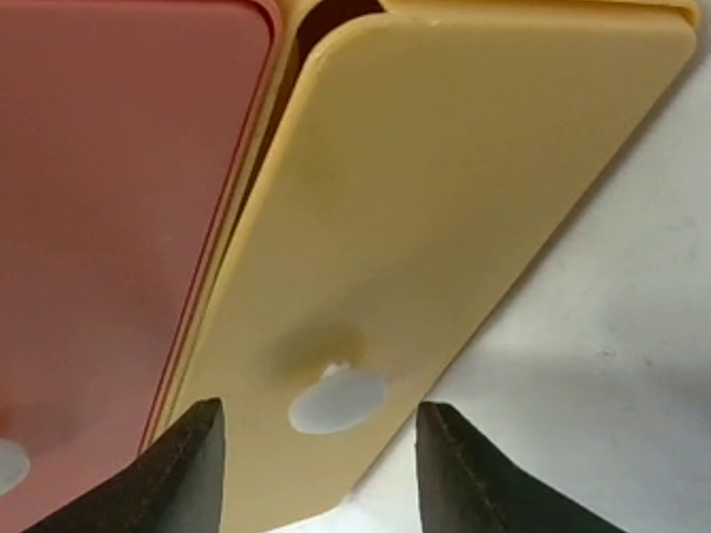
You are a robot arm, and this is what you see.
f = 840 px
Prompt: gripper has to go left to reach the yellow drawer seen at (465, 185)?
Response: no

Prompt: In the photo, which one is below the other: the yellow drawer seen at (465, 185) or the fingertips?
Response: the fingertips

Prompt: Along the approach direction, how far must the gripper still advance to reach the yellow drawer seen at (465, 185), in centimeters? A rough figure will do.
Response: 2 centimetres

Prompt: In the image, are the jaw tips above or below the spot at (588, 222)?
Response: below

